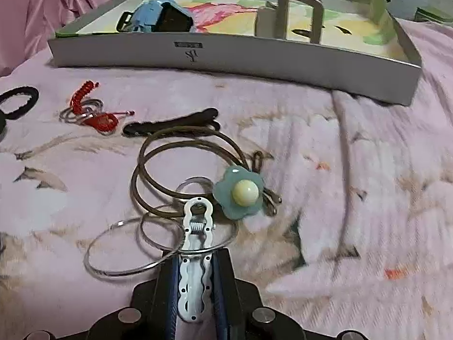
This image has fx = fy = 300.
Could you tell me the width of the small blue flower charm at column 237, row 193, in mm? Return JSON.
Answer:
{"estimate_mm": 23}
